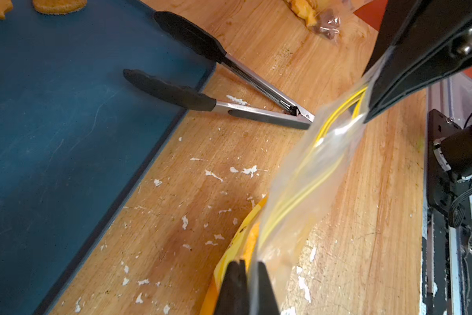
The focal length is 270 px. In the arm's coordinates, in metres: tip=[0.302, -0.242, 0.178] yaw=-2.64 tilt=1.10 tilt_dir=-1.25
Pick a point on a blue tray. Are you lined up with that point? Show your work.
Blue tray: pixel (4, 170)
Where the gripper would land if lowered vertically: (185, 299)
Offset right in the picture ≈ -0.157 m
Offset up in the picture ≈ 0.080 m
Picture right, in the arm's axes = (cos(yaw), sin(yaw)) = (cos(-2.64), sin(-2.64)) = (-0.877, -0.481)
Picture up, in the arm's axes = (-sin(yaw), cos(yaw)) = (0.481, -0.877)
Move = offset right * picture right + offset up * picture up = -0.157 * (-0.877, -0.481) + 0.080 * (0.481, -0.877) = (0.176, 0.005) m
Target = tip + move = (0.302, -0.242) + (0.176, 0.005) = (0.478, -0.237) m
Distance to move = sqrt(0.176^2 + 0.005^2) = 0.176 m
Lined up (within 0.02 m)? 0.176 >= 0.02, so no
